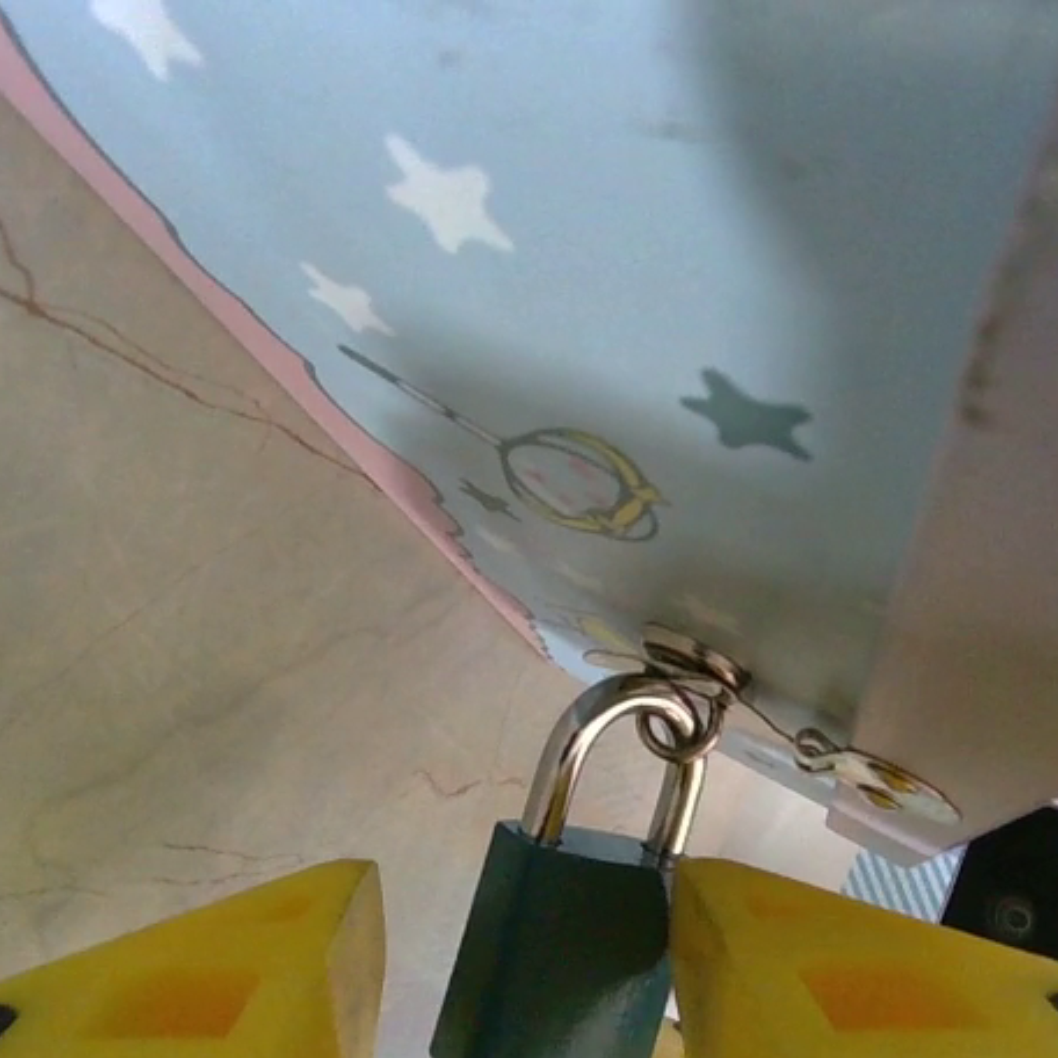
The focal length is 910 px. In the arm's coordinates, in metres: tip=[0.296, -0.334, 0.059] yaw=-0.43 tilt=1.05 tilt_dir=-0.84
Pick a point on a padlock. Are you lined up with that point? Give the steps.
Padlock: at (560, 984)
Where the gripper would land if lowered vertically: (525, 904)
Error right in the picture ≈ -0.004 m
Error up in the picture ≈ -0.001 m
Picture right, in the arm's axes = (cos(yaw), sin(yaw)) = (cos(-0.43), sin(-0.43)) = (0.909, -0.417)
Picture up, in the arm's axes = (-sin(yaw), cos(yaw)) = (0.417, 0.909)
Move = error right · picture right + error up · picture up = -0.004 · (0.909, -0.417) + (-0.001) · (0.417, 0.909) = (-0.004, 0.001) m
New position = tip + move = (0.296, -0.334) + (-0.004, 0.001) = (0.292, -0.333) m
Distance to move = √((-0.004)² + 0.001²) = 0.004 m
Lined up (within 0.02 m)? 0.004 < 0.02, so yes
